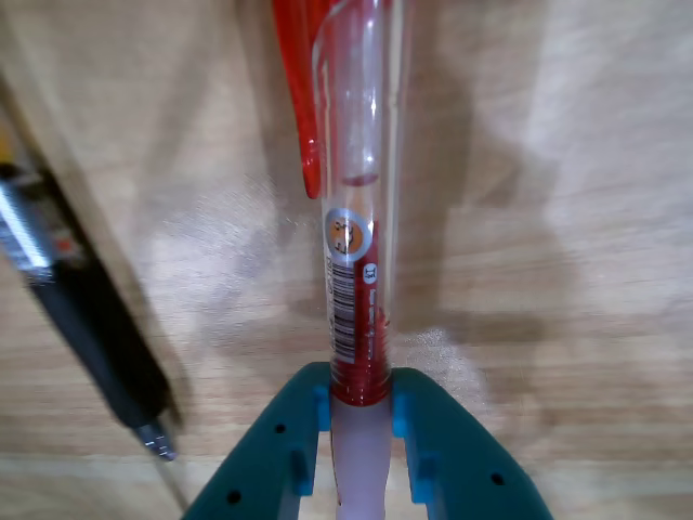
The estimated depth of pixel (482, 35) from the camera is 97mm.
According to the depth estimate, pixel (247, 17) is 103mm from the camera.
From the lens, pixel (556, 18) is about 93mm away.
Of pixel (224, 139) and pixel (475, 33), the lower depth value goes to pixel (475, 33).
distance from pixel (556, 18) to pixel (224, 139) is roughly 96mm
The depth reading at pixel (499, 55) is 99mm.
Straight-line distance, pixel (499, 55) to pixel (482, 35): 7mm.
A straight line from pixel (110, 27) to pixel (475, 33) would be 102mm long.
